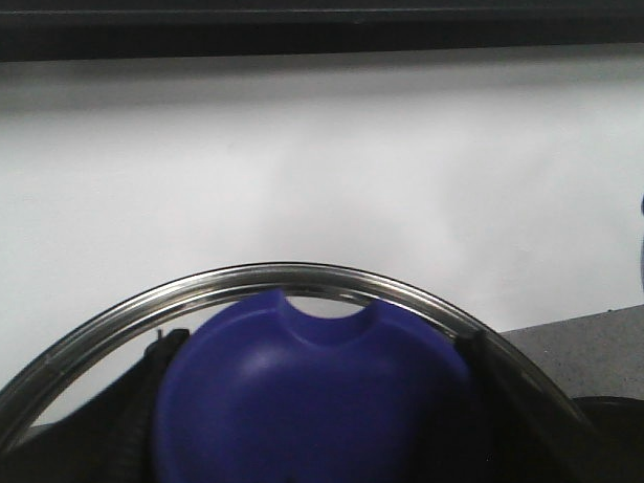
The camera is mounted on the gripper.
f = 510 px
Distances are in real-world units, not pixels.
- Euclidean distance pixel (558,298) to pixel (13,58): 51 centimetres.
- closest to lens, pixel (13,58) or pixel (288,235): Pixel (13,58).
- pixel (424,105)–pixel (450,36) distance: 9 centimetres.
- pixel (558,432) depth (from camera): 7 centimetres.
